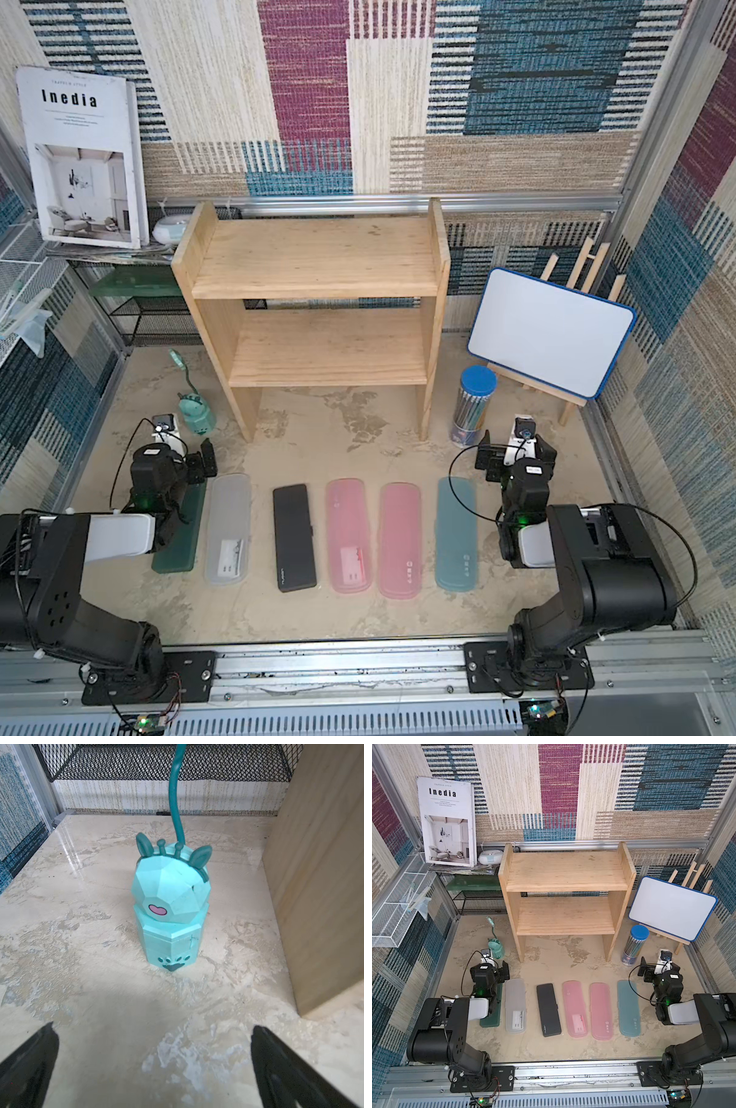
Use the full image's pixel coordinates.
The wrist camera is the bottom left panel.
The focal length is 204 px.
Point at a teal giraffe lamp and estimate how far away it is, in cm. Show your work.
Position in the image: (170, 902)
Opposite edges: (140, 854), (208, 860)
Span in pixels = sqrt((208 - 140)^2 + (860 - 854)^2) = 68 px
Real span ≈ 4.8 cm
Distance = focal length * real span / span in pixels = 204 * 4.8 / 68 = 14.4 cm
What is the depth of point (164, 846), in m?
0.136
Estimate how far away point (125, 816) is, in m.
0.380
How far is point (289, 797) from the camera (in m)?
0.210
